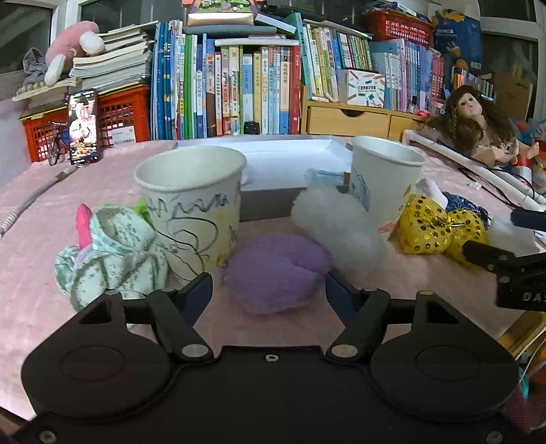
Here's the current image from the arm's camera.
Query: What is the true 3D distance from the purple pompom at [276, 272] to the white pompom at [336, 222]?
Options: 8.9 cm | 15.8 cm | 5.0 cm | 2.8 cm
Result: 5.0 cm
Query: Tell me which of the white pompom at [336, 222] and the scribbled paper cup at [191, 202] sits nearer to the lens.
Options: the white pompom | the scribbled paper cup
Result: the scribbled paper cup
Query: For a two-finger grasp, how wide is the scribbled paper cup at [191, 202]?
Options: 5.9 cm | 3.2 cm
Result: 5.9 cm
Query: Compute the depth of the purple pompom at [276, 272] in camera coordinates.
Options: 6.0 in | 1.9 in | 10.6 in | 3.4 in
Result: 6.0 in
